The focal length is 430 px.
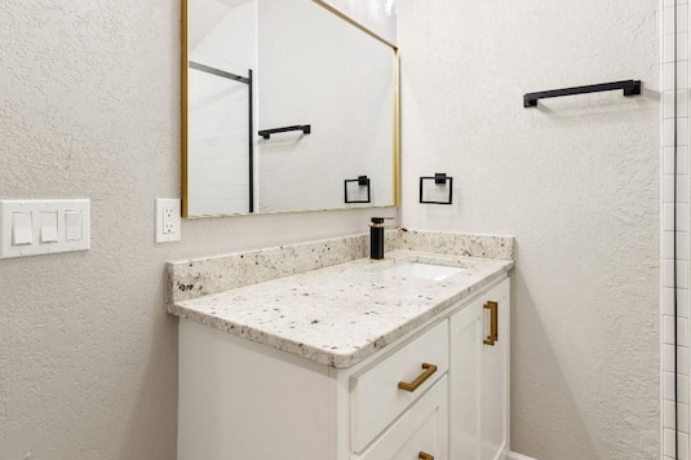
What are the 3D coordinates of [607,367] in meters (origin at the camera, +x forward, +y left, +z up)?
(1.57, -0.94, -0.49)

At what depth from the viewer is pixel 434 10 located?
6.20 ft

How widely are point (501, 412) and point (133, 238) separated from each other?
1.43 m

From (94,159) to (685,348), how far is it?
1.67 m

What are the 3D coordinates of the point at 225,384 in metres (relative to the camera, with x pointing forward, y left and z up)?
(0.98, 0.28, -0.35)

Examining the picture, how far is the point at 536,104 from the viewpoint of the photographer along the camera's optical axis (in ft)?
5.42

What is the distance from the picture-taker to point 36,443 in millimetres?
867

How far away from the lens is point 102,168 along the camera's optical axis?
955 mm

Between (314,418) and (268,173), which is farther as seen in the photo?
(268,173)

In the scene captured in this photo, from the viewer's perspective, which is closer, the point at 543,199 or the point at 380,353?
the point at 380,353

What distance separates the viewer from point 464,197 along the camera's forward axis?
185 cm

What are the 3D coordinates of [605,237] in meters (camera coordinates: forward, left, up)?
(1.55, -0.93, -0.02)

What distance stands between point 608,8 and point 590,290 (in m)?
1.01

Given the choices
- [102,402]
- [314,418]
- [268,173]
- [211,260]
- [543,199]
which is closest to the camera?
[314,418]

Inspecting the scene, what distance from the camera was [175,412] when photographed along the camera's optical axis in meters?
1.11

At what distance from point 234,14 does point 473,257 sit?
4.19 ft

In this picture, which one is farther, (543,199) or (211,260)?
(543,199)

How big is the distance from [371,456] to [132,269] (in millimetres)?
681

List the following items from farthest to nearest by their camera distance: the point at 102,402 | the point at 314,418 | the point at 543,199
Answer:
the point at 543,199
the point at 102,402
the point at 314,418

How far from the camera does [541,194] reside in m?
1.67

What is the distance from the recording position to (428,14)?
6.27 ft

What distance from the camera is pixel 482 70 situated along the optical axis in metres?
1.77

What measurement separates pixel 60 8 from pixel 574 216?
5.47 ft
